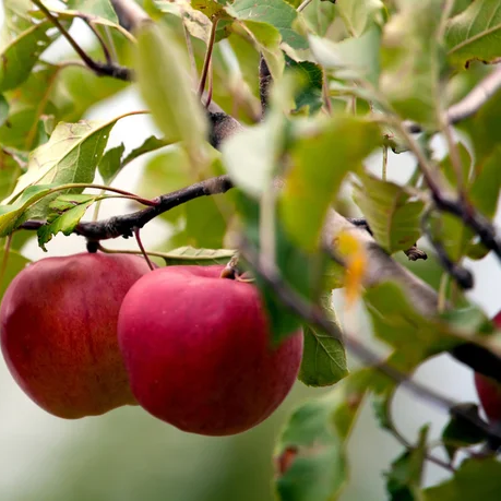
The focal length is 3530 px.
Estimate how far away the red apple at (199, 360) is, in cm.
139.8
